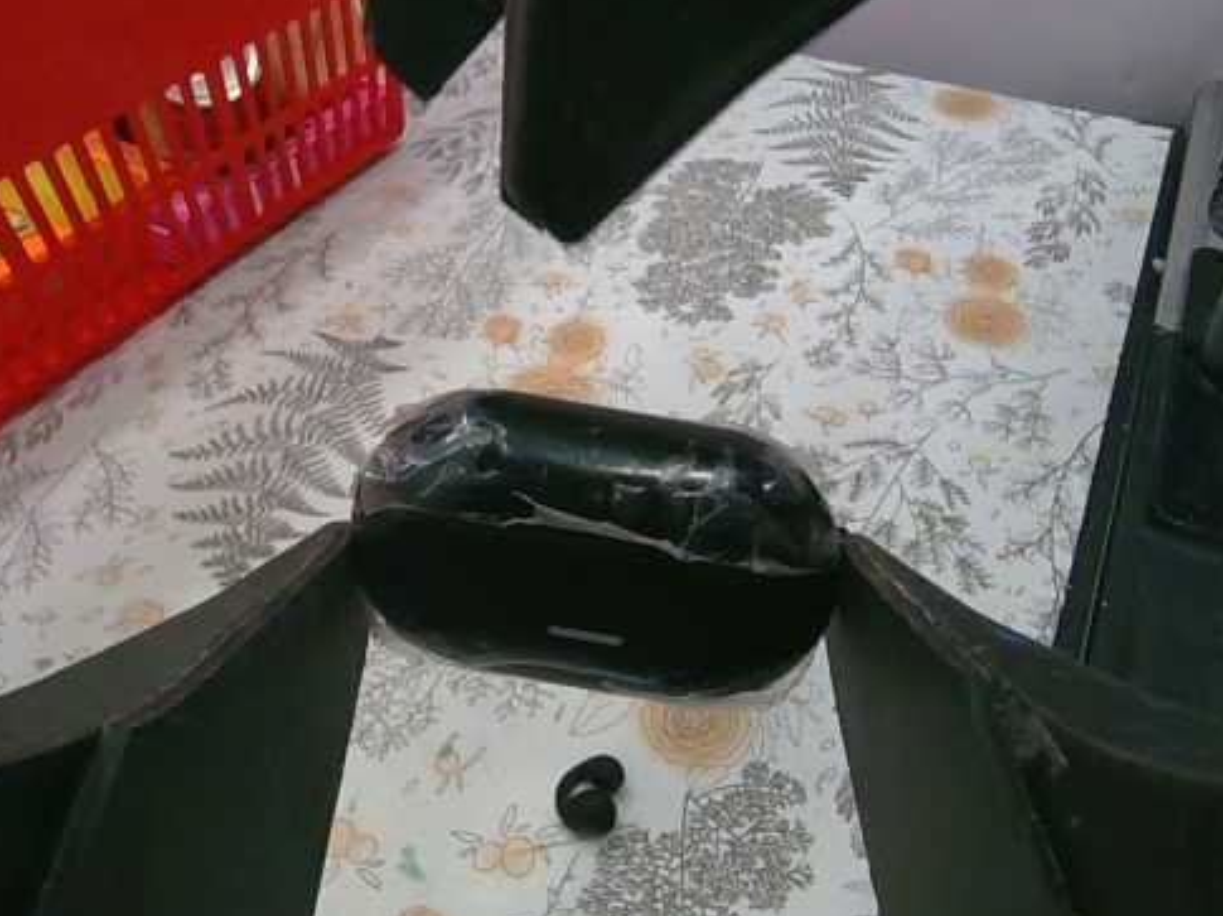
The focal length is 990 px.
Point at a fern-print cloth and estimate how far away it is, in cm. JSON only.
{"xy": [876, 273], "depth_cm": 52.1}
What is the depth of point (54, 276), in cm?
46.3
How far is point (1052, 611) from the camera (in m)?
0.38
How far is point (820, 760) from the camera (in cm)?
34.0
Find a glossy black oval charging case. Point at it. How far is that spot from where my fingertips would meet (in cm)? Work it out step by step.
Where the fingertips would meet: pixel (599, 553), depth ≈ 14.9 cm
Glossy black oval charging case: pixel (545, 538), depth ≈ 12.4 cm
Ahead = object depth − fingertip depth = 12.4 − 14.9 = -2.5 cm
Right of the fingertips ≈ -0.6 cm
Down from the fingertips ≈ -0.5 cm
Total distance = √(ahead² + right² + down²) = √((-2.5)² + (-0.6)² + (-0.5)²) = 2.6 cm
